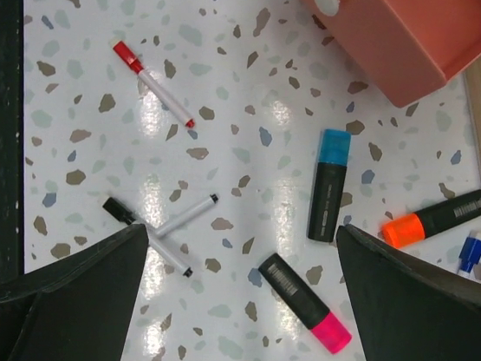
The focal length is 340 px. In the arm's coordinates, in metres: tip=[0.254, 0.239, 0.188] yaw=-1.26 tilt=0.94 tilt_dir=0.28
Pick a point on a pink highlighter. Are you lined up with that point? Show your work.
Pink highlighter: at (310, 310)
Going straight down, the gripper lands at: (235, 223)
Gap right in the image ≈ 0.068 m
Gap up in the image ≈ -0.079 m
Image right, in the arm's axes = (cos(yaw), sin(yaw)) = (cos(-1.26), sin(-1.26)) = (0.306, -0.952)
Image up, in the arm's axes = (-sin(yaw), cos(yaw)) = (0.952, 0.306)
Move = gap right × image right + gap up × image up = 0.068 × (0.306, -0.952) + (-0.079) × (0.952, 0.306) = (-0.054, -0.089) m
New position = tip + move = (0.254, 0.239) + (-0.054, -0.089) = (0.200, 0.150) m
Length of the move = √((-0.054)² + (-0.089)²) = 0.104 m
Lined up (within 0.02 m)? 0.104 ≥ 0.02, so no
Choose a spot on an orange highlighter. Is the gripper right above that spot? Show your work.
Orange highlighter: at (443, 216)
Going straight down, the gripper lands at: (235, 223)
Gap right in the image ≈ 0.194 m
Gap up in the image ≈ 0.006 m
Image right, in the arm's axes = (cos(yaw), sin(yaw)) = (cos(-1.26), sin(-1.26)) = (0.306, -0.952)
Image up, in the arm's axes = (-sin(yaw), cos(yaw)) = (0.952, 0.306)
Move = gap right × image right + gap up × image up = 0.194 × (0.306, -0.952) + 0.006 × (0.952, 0.306) = (0.065, -0.183) m
New position = tip + move = (0.254, 0.239) + (0.065, -0.183) = (0.319, 0.056) m
Length of the move = √(0.065² + (-0.183)²) = 0.194 m
Lined up (within 0.02 m)? 0.194 ≥ 0.02, so no
